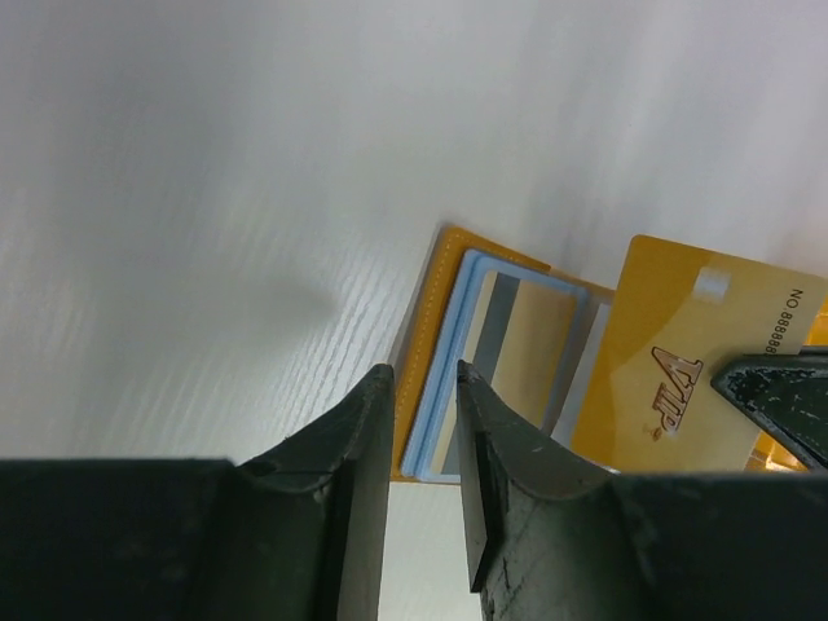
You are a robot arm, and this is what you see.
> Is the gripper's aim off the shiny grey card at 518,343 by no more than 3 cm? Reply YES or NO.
NO.
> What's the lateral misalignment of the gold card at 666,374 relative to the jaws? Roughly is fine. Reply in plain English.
For the gold card at 666,374: 8 cm right.
